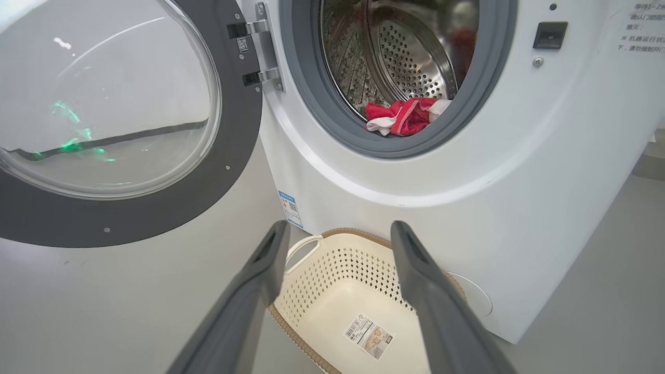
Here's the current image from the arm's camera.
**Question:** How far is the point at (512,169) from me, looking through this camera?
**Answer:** 10.6 inches.

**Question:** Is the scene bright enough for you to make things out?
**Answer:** Yes, the scene is brightly lit and the main objects are easy to make out.

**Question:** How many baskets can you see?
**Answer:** I can see one basket.

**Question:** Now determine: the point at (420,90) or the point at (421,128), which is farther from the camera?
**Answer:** The point at (420,90).

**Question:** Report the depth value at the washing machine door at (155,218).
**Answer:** 16.6 inches.

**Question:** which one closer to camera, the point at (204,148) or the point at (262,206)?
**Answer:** The point at (204,148).

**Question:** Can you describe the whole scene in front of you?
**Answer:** A white front-loading washing machine stands on a grey floor with its round door swung open, and some red and white fabric lies at the opening of its metal drum. On the floor below is a cream-coloured basket with small holes in its sides and a label inside. Two dark gripper fingers reach into the view from the bottom.

